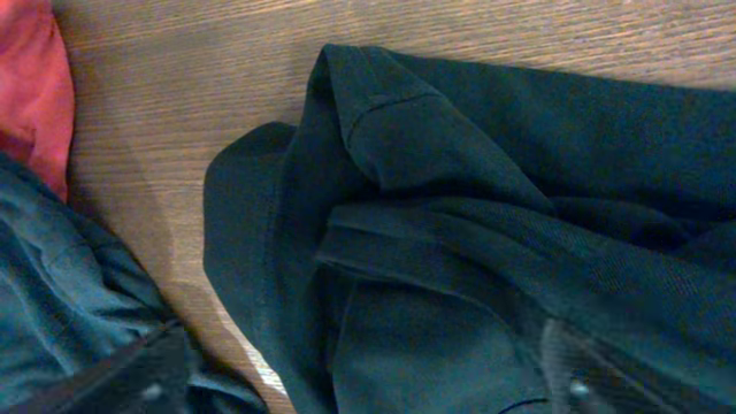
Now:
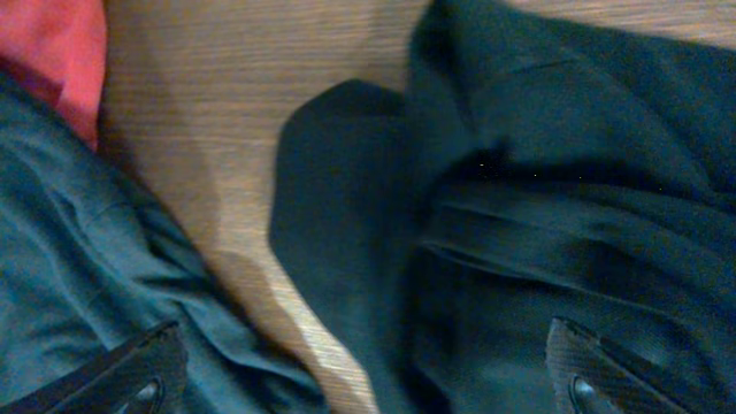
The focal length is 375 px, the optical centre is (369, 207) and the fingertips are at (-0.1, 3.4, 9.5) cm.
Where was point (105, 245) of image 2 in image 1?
[66, 283]
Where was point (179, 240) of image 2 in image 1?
[137, 274]
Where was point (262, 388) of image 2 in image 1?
[209, 406]
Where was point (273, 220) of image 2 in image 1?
[204, 250]
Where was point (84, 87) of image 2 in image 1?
[53, 146]
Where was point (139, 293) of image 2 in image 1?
[98, 325]
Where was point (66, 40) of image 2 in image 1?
[36, 107]
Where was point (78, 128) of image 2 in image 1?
[48, 180]
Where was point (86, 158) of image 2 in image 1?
[50, 206]
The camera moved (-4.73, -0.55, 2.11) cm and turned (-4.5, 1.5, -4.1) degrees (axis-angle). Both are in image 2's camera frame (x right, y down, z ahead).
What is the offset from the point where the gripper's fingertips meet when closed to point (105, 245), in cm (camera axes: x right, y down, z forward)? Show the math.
Match in image 1: (66, 283)
Lens distortion: small
Corrected for the turn = (66, 283) rotated by (4.5, -1.5, 4.1) degrees = (49, 232)
Parallax in x = 49 - 105 = -56 px
Pixels from centre = 49 - 369 = -320 px
Depth = (focal length * move right - pixels from centre * move ahead) / parallax = (375 * (-4.73) - (-320) * 2.11) / (-56) = (-1773.75 - (-675.2)) / (-56) = -1098.55 / (-56) = 19.6 cm
Right of the camera ≈ -14.0 cm
Down from the camera ≈ 2.0 cm
From the fingertips = (right, down, depth) - fingertips = (-14.0, 2.0, 19.6) - (-0.1, 3.4, 9.5) = (-13.9, -1.4, 10.1) cm
Would closing now pinch that exact spot? no
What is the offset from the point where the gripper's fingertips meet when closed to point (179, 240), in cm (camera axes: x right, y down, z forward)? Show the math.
Match in image 1: (137, 274)
Lens distortion: small
Corrected for the turn = (137, 274) rotated by (4.5, -1.5, 4.1) degrees = (122, 228)
Parallax in x = 122 - 179 = -57 px
Pixels from centre = 122 - 369 = -247 px
Depth = (focal length * move right - pixels from centre * move ahead) / parallax = (375 * (-4.73) - (-247) * 2.11) / (-57) = (-1773.75 - (-521.17)) / (-57) = -1252.58 / (-57) = 22.0 cm
Right of the camera = (x - centre x) * depth / focal length = (179 - 369) * 22.0 / 375 = -11.1 cm
Down from the camera = (y - centre y) * depth / focal length = (240 - 207) * 22.0 / 375 = 1.9 cm
From the fingertips = (right, down, depth) - fingertips = (-11.1, 1.9, 22.0) - (-0.1, 3.4, 9.5) = (-11.0, -1.5, 12.5) cm
Would closing now pinch that exact spot? no
